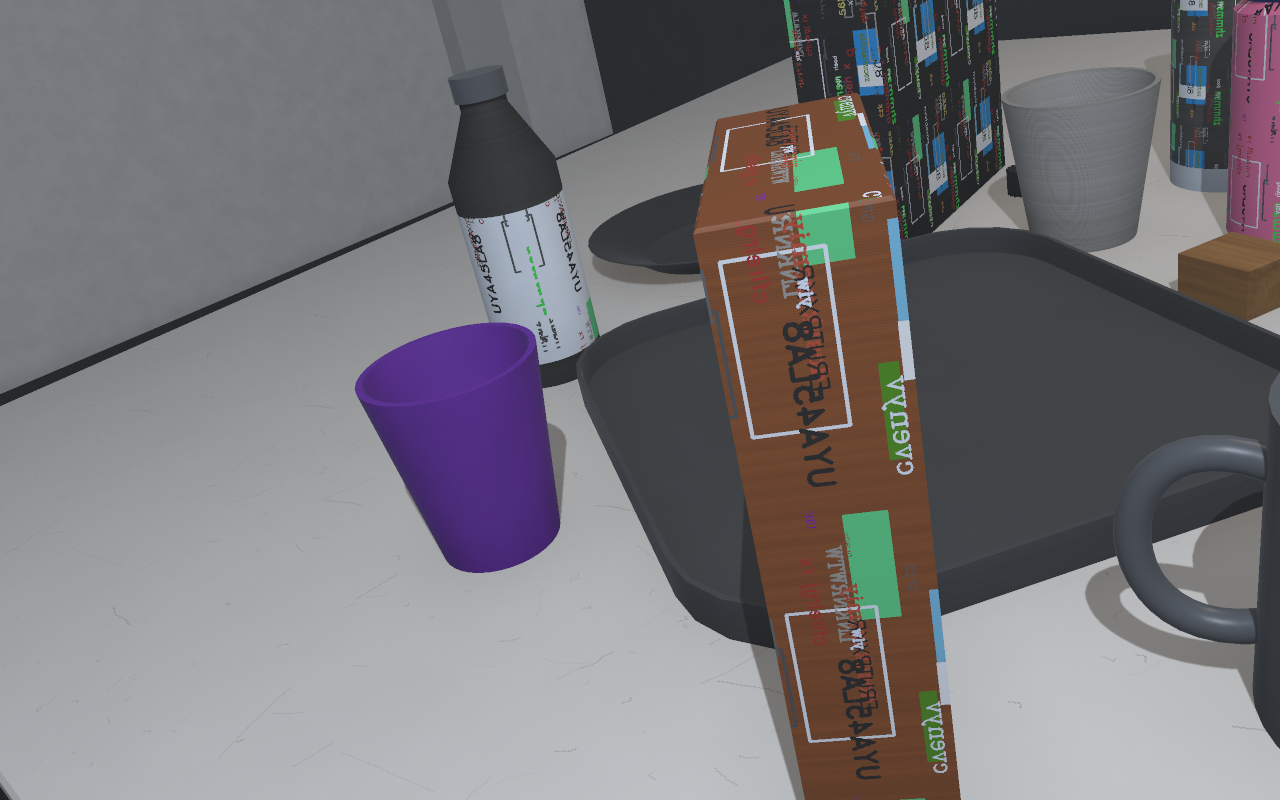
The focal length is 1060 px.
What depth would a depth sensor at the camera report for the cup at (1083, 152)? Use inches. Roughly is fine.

approximately 23 inches

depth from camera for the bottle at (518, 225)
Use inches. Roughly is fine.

approximately 22 inches

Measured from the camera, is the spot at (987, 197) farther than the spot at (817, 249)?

yes

